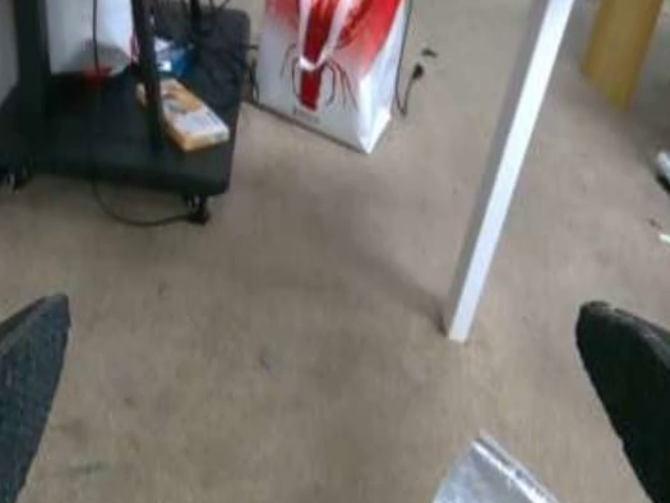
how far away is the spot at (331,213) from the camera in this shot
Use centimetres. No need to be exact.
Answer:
About 118 centimetres
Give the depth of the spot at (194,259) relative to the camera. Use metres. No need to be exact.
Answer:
About 1.00 metres
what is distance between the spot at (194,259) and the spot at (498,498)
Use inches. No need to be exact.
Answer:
About 27 inches
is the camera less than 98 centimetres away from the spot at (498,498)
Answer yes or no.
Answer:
Yes
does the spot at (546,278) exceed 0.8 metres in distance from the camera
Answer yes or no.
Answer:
Yes
